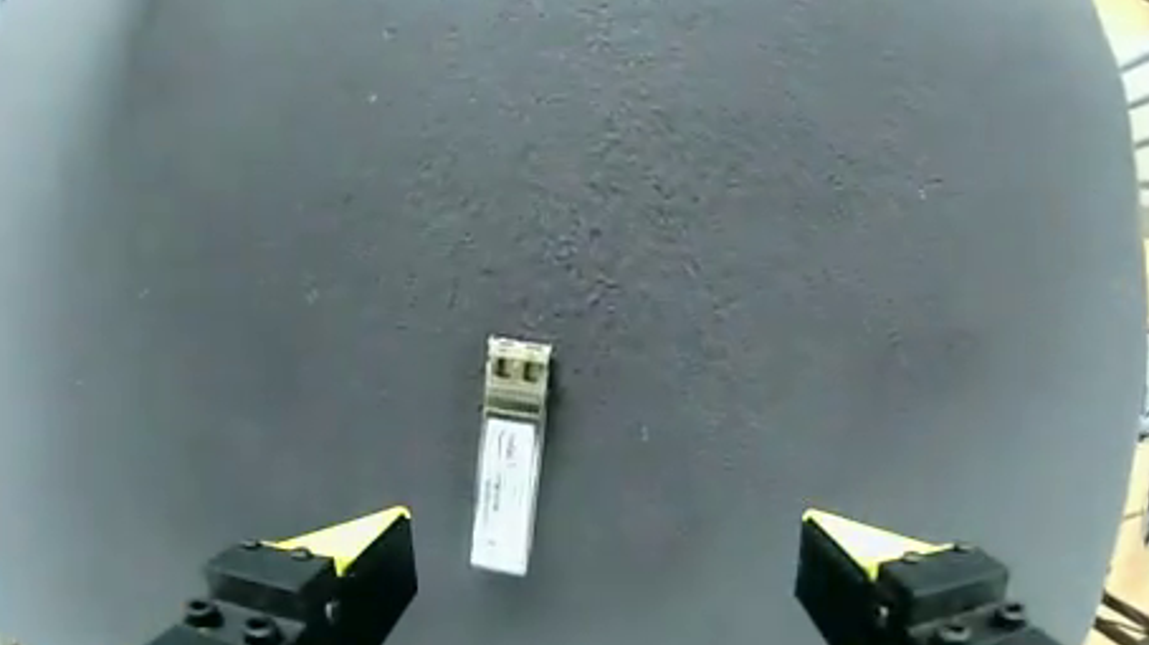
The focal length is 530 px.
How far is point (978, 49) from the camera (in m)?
0.12
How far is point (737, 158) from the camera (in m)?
0.12
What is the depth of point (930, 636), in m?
0.06
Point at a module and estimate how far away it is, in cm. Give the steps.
Pixel: (504, 456)
Edge pixels: (476, 453), (539, 458)
Apparent size = sqrt((539 - 476)^2 + (458 - 453)^2) = 63 px
Physical size ≈ 1.4 cm
Depth = focal length * physical size / apparent size = 530 * 1.4 / 63 = 11.8 cm
